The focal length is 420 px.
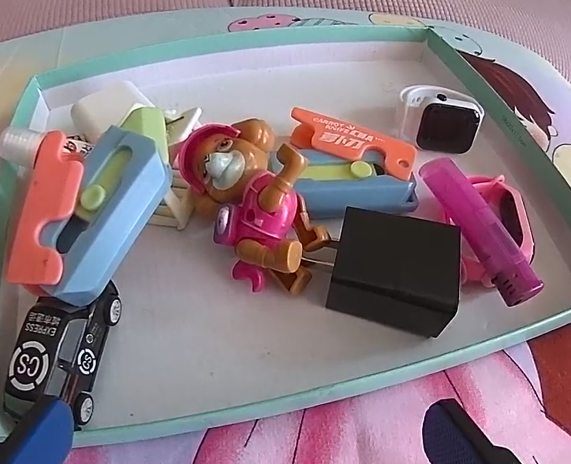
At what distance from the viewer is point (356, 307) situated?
0.544 feet

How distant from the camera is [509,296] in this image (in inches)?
6.16

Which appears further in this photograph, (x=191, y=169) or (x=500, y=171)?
(x=500, y=171)

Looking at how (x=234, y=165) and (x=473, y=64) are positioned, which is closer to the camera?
(x=234, y=165)

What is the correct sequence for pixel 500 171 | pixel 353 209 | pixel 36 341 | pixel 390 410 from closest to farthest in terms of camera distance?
pixel 36 341, pixel 390 410, pixel 353 209, pixel 500 171

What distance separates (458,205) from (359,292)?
0.07 m

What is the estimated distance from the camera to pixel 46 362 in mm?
125

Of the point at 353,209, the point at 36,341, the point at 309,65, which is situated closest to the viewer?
the point at 36,341

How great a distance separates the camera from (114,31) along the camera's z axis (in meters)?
0.32

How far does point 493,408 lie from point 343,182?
0.392 ft

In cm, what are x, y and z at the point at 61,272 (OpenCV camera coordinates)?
(-7.8, 1.3, 13.2)

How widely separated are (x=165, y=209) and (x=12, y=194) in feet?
0.29

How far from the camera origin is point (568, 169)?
0.779ft

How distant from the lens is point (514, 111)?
27.2 cm

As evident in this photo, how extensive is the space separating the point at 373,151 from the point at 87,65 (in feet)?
0.61

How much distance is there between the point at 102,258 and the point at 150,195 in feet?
0.09

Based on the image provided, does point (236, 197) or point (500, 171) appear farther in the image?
point (500, 171)

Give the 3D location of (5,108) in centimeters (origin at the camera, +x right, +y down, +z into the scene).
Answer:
(-20.3, -9.9, 25.5)

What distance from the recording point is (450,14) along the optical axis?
43.3 centimetres

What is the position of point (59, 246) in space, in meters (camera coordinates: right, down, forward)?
(-0.083, 0.004, 0.140)

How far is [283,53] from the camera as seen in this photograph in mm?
275

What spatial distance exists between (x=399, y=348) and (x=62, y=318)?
133mm

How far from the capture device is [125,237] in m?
0.14
